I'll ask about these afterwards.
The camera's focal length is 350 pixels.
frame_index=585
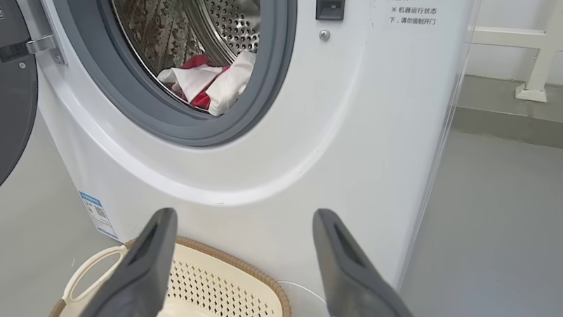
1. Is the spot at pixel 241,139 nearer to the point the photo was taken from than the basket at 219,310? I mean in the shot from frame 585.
yes
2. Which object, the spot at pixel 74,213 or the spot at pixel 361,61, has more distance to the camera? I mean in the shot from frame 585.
spot at pixel 74,213
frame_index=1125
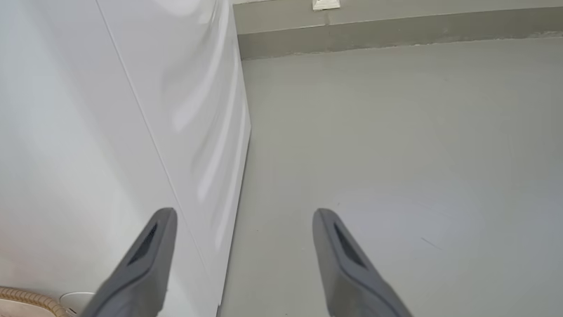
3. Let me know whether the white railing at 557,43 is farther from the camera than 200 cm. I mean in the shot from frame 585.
no
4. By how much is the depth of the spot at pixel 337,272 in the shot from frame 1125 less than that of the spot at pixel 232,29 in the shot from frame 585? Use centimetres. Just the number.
67.6
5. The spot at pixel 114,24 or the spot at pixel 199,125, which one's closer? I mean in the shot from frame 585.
spot at pixel 199,125
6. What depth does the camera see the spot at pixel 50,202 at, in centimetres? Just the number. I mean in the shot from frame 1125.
22.7
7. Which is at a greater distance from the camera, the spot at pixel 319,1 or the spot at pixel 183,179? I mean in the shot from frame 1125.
spot at pixel 319,1
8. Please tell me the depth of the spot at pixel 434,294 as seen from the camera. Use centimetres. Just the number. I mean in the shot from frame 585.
60.1
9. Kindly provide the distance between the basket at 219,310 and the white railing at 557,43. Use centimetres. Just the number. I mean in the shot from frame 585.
106.8
